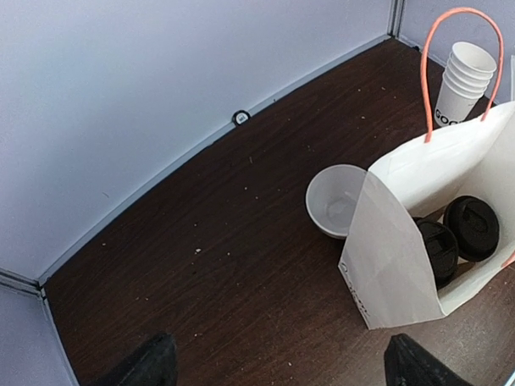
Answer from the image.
Tell me the sideways offset of the white bowl at (334,191) relative to the end effector. Report lengths in millimetres. Right by 85 millimetres.
Sideways, where's the black lid at (469,217) compared to the fingertips (millimetres)? Right by 234 millimetres.
How far is the bag at (486,158) displaced sideways from the gripper fingers (millimetres)? Right by 250 millimetres.
Estimate how much forward motion is left before the fingertips come level with the black lid at (469,217). Report lengths in millimetres. 206 millimetres.
how far forward along the gripper's pointing direction is the bag at (486,158) relative to the finger tips
Report lengths in millimetres. 219 millimetres.
Depth to the white bowl at (334,191), please. Report lengths in millimetres. 455 millimetres.
